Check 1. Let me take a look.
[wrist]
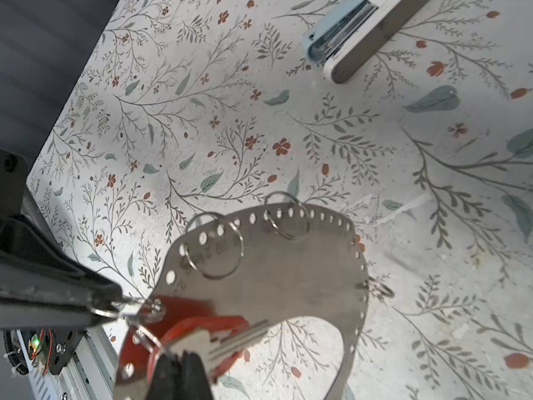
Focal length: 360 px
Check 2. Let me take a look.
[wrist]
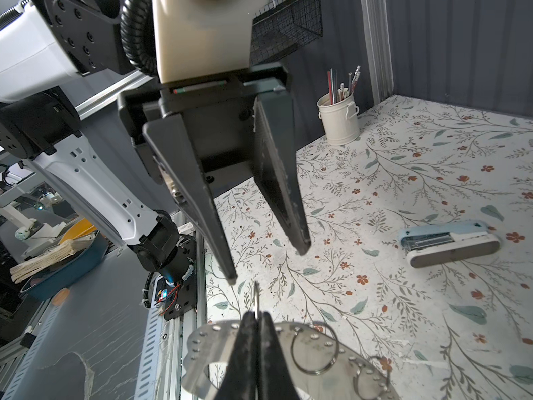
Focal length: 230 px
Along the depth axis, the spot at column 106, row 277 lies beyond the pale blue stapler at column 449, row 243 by 34.3 cm.
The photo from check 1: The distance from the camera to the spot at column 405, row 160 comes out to 30.0 cm.
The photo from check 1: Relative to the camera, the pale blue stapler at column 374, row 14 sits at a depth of 30.5 cm.
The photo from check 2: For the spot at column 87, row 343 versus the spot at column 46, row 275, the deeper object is the spot at column 46, row 275.
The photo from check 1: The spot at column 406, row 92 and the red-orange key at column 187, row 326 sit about 26.6 cm from each other.
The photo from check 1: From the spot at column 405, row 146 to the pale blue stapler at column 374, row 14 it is 10.1 cm.
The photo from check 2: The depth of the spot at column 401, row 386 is 25.6 cm.
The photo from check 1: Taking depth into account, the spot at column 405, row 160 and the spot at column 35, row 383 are 49.4 cm apart.
